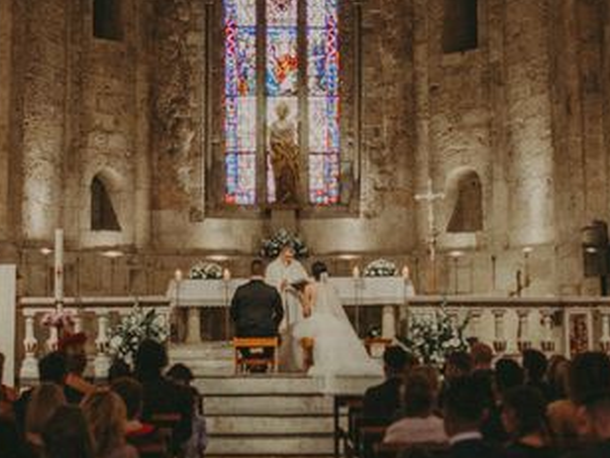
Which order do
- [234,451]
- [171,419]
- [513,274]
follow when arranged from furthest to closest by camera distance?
[513,274] > [234,451] > [171,419]

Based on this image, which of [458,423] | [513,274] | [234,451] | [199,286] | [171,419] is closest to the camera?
[458,423]

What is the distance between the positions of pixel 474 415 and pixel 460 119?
862 inches

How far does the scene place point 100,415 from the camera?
7478mm

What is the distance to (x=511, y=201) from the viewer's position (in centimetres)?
2667

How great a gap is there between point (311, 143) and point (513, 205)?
481 centimetres

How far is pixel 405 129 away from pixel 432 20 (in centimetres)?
230

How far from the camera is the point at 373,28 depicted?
29.0m

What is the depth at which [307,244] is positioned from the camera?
28.4 meters

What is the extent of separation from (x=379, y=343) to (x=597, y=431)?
13.6 metres

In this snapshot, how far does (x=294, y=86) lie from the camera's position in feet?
96.3

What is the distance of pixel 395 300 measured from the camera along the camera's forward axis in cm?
2172

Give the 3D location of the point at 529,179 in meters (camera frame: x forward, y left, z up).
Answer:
(26.16, -4.17, 0.92)

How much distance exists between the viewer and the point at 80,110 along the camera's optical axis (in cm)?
2723

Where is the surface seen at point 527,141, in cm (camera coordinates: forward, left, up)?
(2632, -417, 163)

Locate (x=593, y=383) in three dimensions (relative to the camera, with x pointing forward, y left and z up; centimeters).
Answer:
(837, -170, -91)

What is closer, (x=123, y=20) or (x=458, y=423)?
(x=458, y=423)

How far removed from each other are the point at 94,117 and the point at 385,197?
19.9 ft

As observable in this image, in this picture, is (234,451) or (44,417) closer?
(44,417)

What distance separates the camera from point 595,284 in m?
22.4

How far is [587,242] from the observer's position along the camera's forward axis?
22.3 m

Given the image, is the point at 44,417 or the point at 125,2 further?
the point at 125,2

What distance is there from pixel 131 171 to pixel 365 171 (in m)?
4.75
